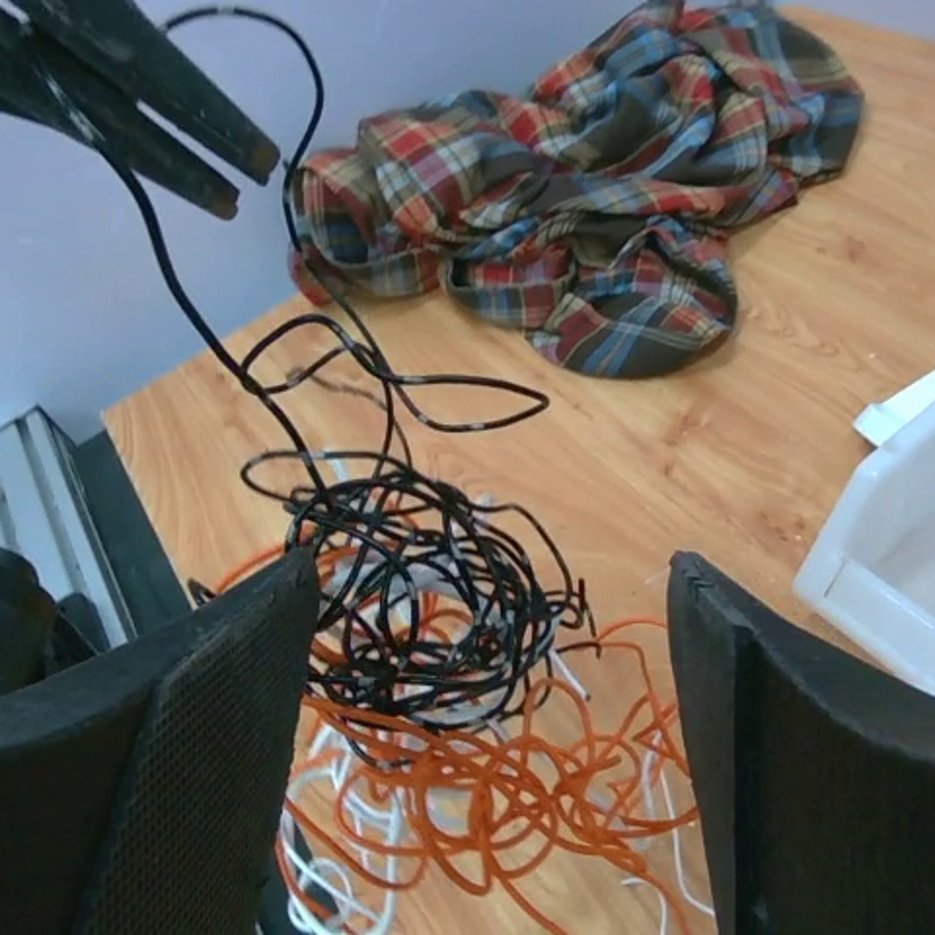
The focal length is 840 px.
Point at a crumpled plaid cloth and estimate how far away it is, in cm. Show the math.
Position in the image: (587, 174)
Endpoints: (391, 299), (863, 101)
Span in pixels = √((863 - 391)² + (299 - 101)²) = 512 px
Real span ≈ 37.5 cm
Distance = focal length · real span / span in pixels = 840 · 37.5 / 512 = 61.5 cm
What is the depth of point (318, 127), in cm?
63.3
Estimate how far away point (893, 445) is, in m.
0.347
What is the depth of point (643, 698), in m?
0.385
